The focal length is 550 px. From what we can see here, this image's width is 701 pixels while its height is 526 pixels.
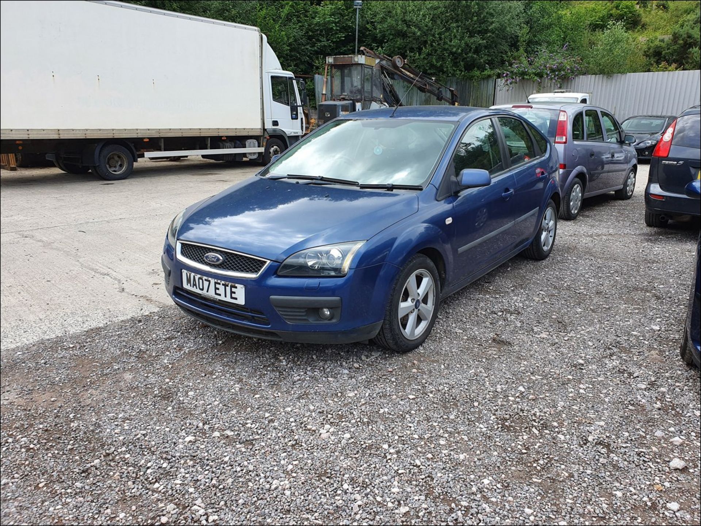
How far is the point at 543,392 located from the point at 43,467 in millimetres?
2589

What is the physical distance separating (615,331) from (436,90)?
18704mm

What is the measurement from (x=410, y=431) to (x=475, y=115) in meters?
2.86

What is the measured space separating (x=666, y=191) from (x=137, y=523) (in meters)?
6.49

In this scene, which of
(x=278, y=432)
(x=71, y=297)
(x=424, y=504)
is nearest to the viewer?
(x=424, y=504)

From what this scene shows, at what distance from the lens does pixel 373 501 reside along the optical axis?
91.7 inches

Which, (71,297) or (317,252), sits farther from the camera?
(71,297)

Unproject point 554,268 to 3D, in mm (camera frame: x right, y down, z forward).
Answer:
(2101, 60, 5688)

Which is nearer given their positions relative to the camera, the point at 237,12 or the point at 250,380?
the point at 250,380

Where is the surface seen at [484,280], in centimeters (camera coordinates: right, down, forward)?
(129, 17, 532)

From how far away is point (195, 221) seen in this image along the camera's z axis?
3719 millimetres

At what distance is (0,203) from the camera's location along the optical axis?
3.29 feet

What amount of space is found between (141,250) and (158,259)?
1.55ft

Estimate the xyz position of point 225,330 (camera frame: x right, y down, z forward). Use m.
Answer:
(-0.79, 0.42, 3.47)

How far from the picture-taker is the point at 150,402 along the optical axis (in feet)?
9.98

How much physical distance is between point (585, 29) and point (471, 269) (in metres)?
17.9

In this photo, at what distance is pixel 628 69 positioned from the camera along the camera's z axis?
16.5 ft

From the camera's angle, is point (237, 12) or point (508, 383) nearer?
point (508, 383)

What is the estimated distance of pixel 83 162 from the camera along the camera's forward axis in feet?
38.5

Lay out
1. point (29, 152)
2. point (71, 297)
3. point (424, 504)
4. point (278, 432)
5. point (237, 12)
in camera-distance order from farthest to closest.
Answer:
point (237, 12)
point (29, 152)
point (71, 297)
point (278, 432)
point (424, 504)

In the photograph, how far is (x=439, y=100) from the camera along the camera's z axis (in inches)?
853

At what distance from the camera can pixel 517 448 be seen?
2.70 meters

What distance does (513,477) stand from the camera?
249 cm
